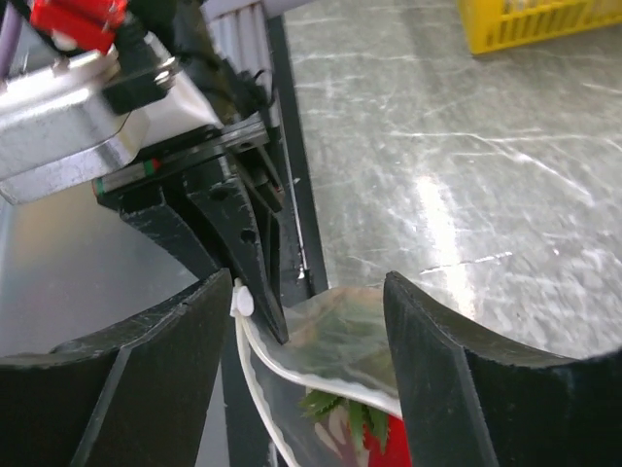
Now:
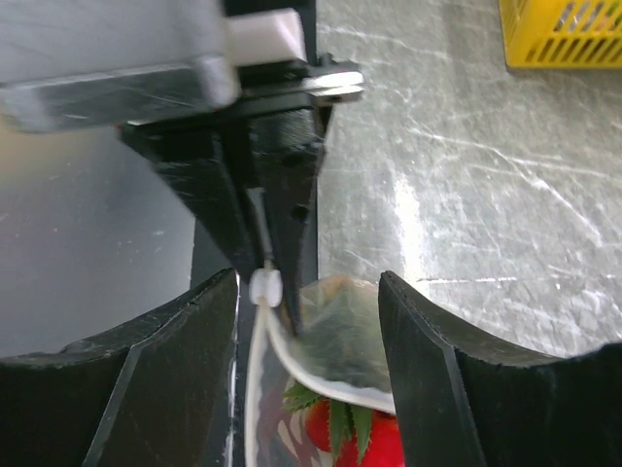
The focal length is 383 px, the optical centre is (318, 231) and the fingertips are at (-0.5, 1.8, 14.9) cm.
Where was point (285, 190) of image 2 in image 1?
[227, 219]
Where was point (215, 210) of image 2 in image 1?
[182, 245]
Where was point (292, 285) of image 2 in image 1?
[262, 297]
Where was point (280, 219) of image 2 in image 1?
[234, 243]
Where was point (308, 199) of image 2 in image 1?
[251, 223]
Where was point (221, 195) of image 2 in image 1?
[181, 231]
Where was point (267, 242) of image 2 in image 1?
[239, 264]
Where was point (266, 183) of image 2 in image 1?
[208, 216]
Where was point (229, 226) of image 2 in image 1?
[199, 256]
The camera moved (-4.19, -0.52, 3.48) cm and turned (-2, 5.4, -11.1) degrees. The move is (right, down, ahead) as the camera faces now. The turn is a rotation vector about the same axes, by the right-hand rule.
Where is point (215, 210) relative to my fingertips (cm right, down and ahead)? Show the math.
Same point in image 1: (182, 245)
Lens distortion: small
Corrected for the turn = (182, 245) rotated by (2, -5.4, 11.1) degrees = (141, 201)
Disparity in x = 141 - 215 = -74 px
Pixels from centre = 141 - 318 = -177 px
Depth = (focal length · move right - pixels from centre · move ahead) / disparity = (383 · (-4.19) - (-177) · 3.48) / (-74) = (-1604.77 - (-615.96)) / (-74) = -988.81 / (-74) = 13.4 cm
Right of the camera = (x - centre x) · depth / focal length = (215 - 318) · 13.4 / 383 = -3.6 cm
Down from the camera = (y - centre y) · depth / focal length = (210 - 231) · 13.4 / 383 = -0.7 cm
From the fingertips = (right, down, depth) - fingertips = (-3.6, -0.7, 13.4) - (-0.5, 1.8, 14.9) = (-3.1, -2.5, -1.5) cm
Between the fingers? no
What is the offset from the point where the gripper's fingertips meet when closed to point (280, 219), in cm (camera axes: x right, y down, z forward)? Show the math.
Same point in image 1: (234, 243)
Lens distortion: small
Corrected for the turn = (234, 243) rotated by (2, -5.4, 11.1) degrees = (196, 209)
Disparity in x = 196 - 280 = -84 px
Pixels from centre = 196 - 318 = -122 px
Depth = (focal length · move right - pixels from centre · move ahead) / disparity = (383 · (-4.19) - (-122) · 3.48) / (-84) = (-1604.77 - (-424.56)) / (-84) = -1180.21 / (-84) = 14.1 cm
Right of the camera = (x - centre x) · depth / focal length = (280 - 318) · 14.1 / 383 = -1.4 cm
Down from the camera = (y - centre y) · depth / focal length = (219 - 231) · 14.1 / 383 = -0.4 cm
From the fingertips = (right, down, depth) - fingertips = (-1.4, -0.4, 14.1) - (-0.5, 1.8, 14.9) = (-0.9, -2.2, -0.8) cm
Between the fingers? no
